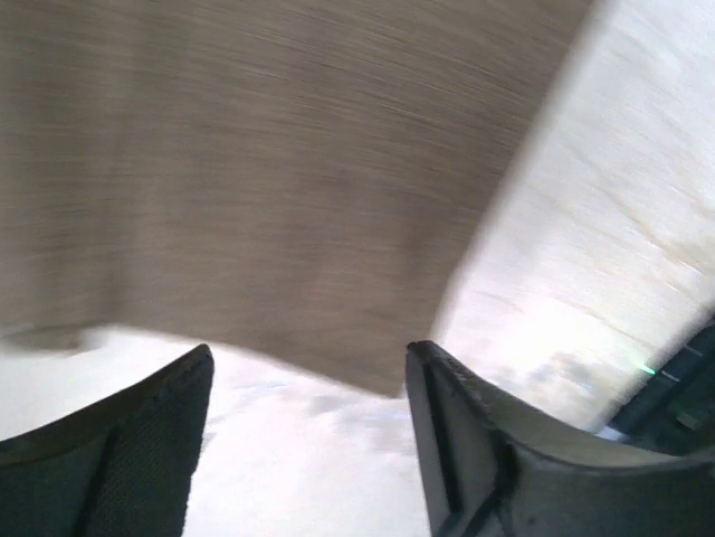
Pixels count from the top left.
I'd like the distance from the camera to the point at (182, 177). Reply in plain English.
Approximately 173 mm.
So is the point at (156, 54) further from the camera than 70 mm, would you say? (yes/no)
yes
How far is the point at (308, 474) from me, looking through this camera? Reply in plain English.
Roughly 287 mm.
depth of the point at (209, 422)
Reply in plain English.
Estimated at 250 mm.
